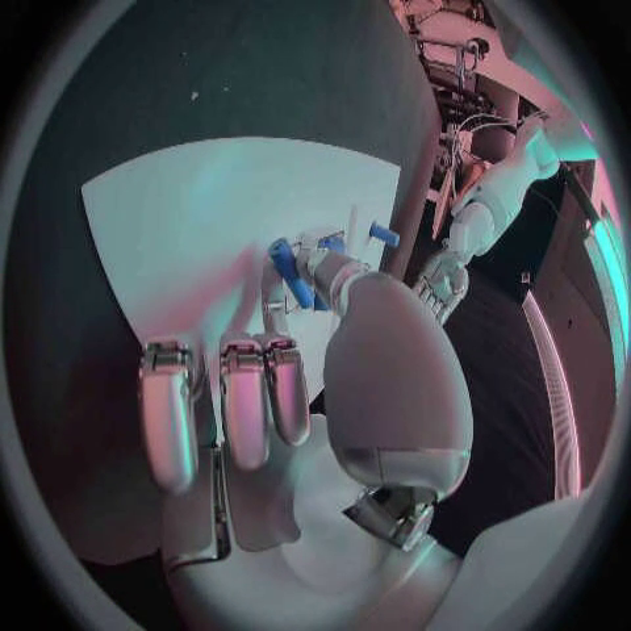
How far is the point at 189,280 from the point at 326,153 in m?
0.14

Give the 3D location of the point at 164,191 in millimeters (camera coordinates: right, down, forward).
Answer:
(-79, -53, 67)

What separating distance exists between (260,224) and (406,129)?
1.075 ft

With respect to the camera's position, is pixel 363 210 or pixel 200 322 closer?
pixel 200 322

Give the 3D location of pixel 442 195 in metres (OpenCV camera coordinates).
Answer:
(1.062, -0.776, 1.087)

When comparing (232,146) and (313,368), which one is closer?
(232,146)

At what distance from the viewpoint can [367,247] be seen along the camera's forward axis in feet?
0.92

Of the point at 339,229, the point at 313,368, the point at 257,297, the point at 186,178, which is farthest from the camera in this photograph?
the point at 313,368

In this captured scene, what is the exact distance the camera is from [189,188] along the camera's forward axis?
0.254 ft

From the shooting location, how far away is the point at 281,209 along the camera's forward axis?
0.436ft

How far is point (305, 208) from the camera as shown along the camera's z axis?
0.491 feet

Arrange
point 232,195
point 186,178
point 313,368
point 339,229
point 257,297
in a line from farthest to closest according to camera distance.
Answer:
1. point 313,368
2. point 339,229
3. point 257,297
4. point 232,195
5. point 186,178

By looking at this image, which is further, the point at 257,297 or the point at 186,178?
the point at 257,297

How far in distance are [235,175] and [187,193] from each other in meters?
0.03

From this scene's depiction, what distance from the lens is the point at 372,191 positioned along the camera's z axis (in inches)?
8.81

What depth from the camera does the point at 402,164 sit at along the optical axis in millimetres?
274

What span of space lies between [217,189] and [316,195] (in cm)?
9.2

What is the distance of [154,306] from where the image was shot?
87mm

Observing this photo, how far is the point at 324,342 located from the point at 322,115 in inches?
10.09

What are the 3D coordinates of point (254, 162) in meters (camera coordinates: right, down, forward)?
(-0.038, -0.082, 0.099)

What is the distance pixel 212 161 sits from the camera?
3.13 inches

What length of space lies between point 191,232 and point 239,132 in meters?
0.06

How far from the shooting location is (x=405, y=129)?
23.0 centimetres
